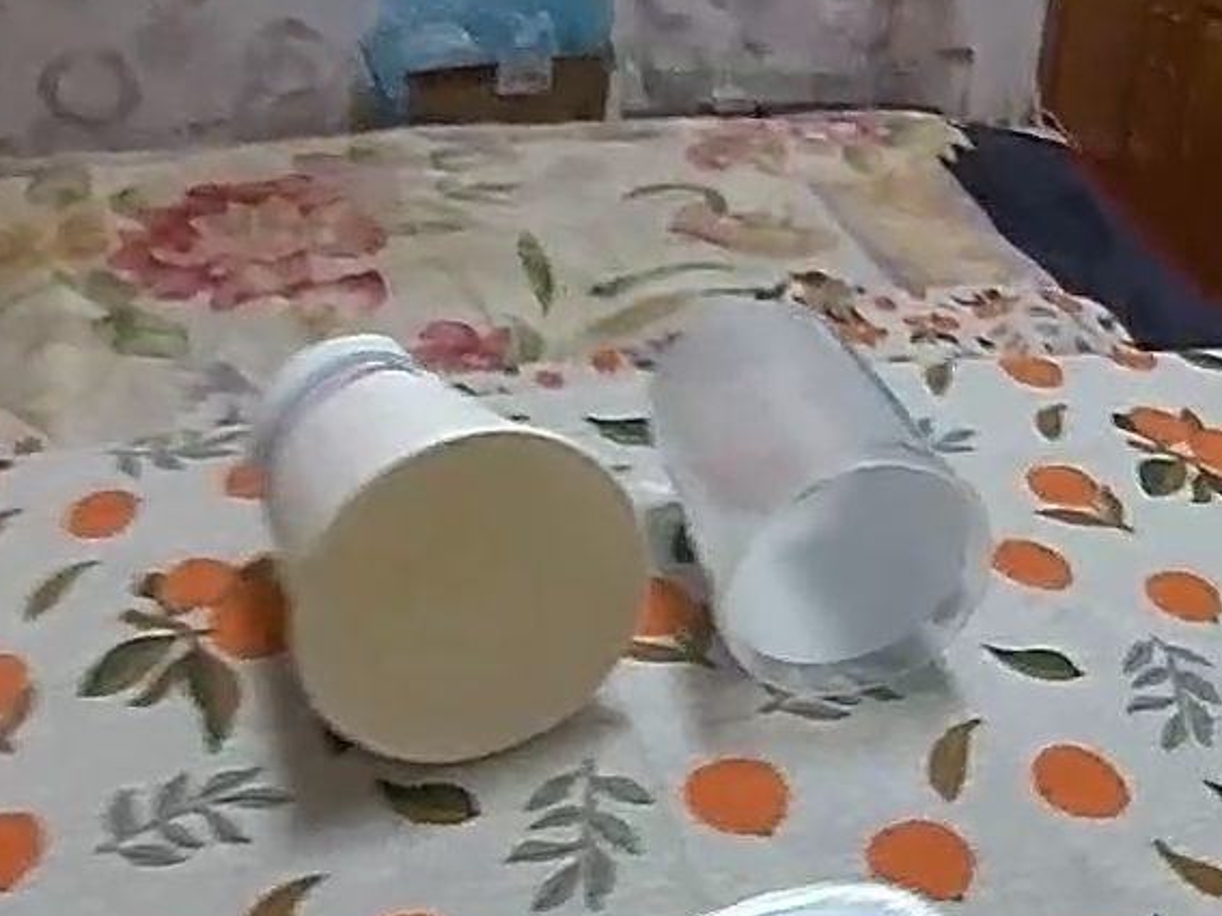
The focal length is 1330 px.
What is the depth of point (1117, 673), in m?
0.29
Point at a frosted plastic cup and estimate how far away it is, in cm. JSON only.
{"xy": [841, 548], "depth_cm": 27.4}
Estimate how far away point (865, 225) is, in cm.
123.8
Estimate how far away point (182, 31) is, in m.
1.82
